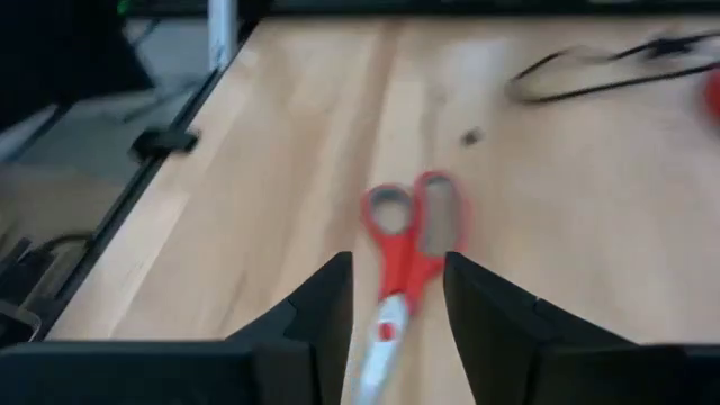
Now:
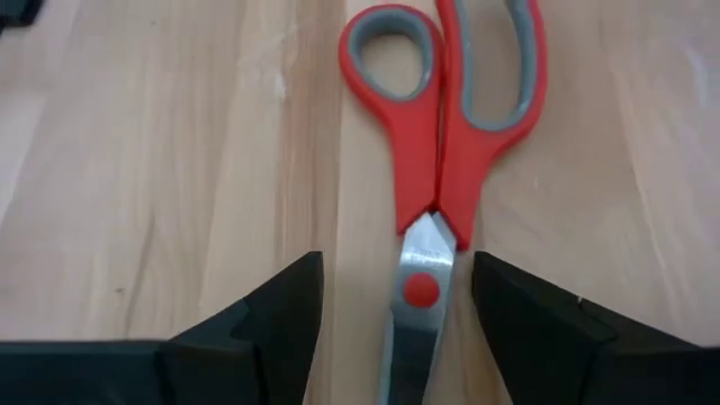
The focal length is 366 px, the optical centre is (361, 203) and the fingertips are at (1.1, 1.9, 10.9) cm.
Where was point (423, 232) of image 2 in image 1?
[391, 303]
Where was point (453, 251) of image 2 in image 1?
[408, 314]
